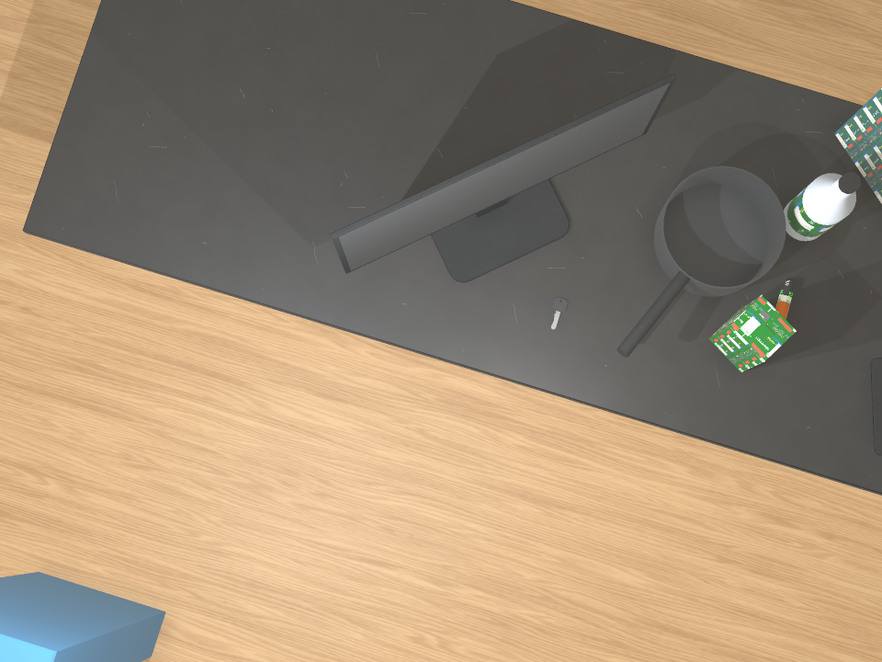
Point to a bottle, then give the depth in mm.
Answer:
[821, 205], 2455 mm

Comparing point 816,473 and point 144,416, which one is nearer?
point 816,473

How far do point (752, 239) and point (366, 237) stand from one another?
2.361ft

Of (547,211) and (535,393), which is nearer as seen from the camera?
(547,211)

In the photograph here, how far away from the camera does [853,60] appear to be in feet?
11.318

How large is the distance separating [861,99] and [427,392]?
1134 mm

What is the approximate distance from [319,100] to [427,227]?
368 millimetres

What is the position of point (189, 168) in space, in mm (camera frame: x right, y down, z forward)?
(-423, -273, 2673)

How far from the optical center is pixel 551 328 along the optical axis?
8.661 ft

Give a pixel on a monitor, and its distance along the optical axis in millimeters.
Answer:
(490, 190), 2408 millimeters

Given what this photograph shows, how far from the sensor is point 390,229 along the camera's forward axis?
7.661 feet

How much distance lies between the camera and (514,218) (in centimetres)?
265.4

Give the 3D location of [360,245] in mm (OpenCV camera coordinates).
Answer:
(-119, -127, 2347)

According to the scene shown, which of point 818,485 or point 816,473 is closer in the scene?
point 816,473

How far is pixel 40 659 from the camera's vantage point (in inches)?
92.94

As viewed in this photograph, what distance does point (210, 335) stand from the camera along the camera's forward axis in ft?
11.090

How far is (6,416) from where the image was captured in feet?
11.024

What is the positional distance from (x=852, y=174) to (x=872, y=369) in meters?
0.408

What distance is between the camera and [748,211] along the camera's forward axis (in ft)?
8.732
